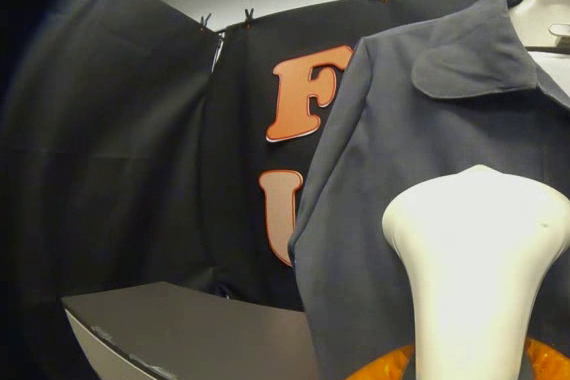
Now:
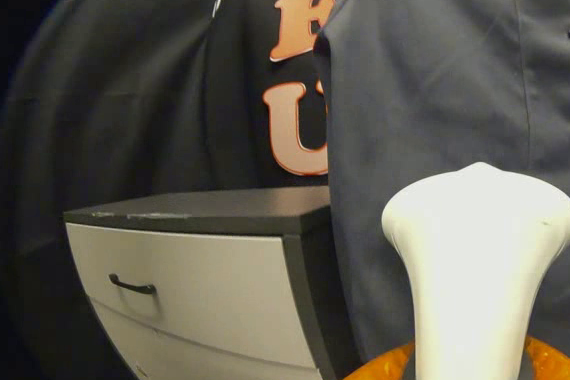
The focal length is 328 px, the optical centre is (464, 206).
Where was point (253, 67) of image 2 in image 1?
[250, 143]
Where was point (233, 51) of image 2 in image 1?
[230, 120]
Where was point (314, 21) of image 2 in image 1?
[313, 98]
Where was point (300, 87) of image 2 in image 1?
[297, 177]
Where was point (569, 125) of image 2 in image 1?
out of view
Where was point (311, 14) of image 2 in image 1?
[310, 88]
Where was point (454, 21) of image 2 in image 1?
hidden
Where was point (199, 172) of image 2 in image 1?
[194, 249]
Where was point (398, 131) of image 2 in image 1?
out of view
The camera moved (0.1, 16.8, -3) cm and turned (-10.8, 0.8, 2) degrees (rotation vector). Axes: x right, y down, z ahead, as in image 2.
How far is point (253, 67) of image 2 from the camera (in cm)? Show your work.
Match in image 1: (250, 143)
Lens distortion: too large to triangulate
Estimated depth ≈ 82.2 cm
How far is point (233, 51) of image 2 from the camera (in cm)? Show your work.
Match in image 1: (230, 120)
Lens distortion: too large to triangulate
Estimated depth ≈ 80.1 cm
